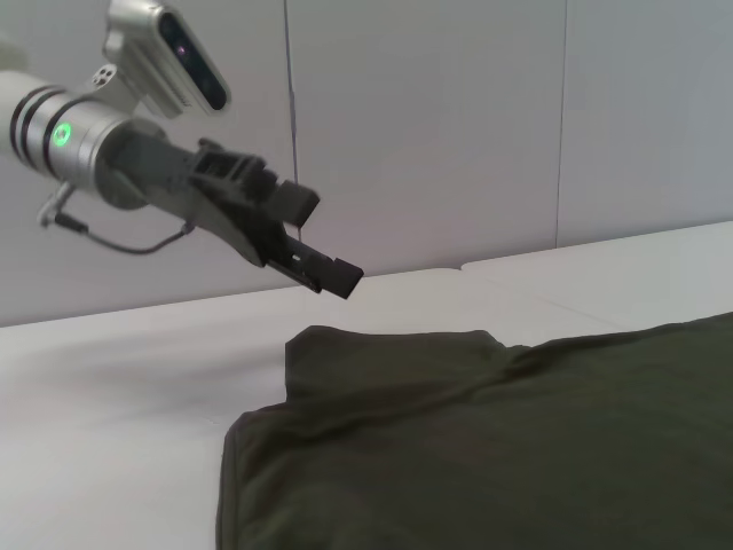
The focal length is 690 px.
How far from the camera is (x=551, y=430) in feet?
1.493

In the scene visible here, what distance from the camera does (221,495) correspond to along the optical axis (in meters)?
0.412

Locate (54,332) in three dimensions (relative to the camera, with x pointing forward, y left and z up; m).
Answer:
(0.715, 0.326, -0.058)

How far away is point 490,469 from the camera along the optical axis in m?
0.409

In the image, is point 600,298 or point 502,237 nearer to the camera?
point 600,298

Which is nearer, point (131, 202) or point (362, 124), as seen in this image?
point (131, 202)

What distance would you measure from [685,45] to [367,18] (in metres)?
0.526

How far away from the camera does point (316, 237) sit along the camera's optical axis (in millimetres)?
870

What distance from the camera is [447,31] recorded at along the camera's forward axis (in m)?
0.881

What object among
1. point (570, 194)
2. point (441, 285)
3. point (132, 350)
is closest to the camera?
point (132, 350)

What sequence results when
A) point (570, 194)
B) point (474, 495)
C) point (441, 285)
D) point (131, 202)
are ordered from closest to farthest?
point (474, 495) < point (131, 202) < point (441, 285) < point (570, 194)

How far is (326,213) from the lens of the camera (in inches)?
34.20

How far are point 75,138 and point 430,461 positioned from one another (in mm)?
325

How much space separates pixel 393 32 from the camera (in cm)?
85.2

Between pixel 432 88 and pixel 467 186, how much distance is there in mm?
141

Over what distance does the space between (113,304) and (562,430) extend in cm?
53.6

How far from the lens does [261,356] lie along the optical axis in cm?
62.9

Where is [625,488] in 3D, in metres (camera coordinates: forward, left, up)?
(0.384, -0.138, -0.116)

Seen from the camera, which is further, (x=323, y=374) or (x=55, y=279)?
(x=55, y=279)

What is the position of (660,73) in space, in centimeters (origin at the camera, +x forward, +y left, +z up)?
(104.6, -42.8, 30.3)

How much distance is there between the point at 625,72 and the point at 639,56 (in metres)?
0.032

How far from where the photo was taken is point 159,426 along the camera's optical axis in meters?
0.498

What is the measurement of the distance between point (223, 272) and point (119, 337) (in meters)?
0.167
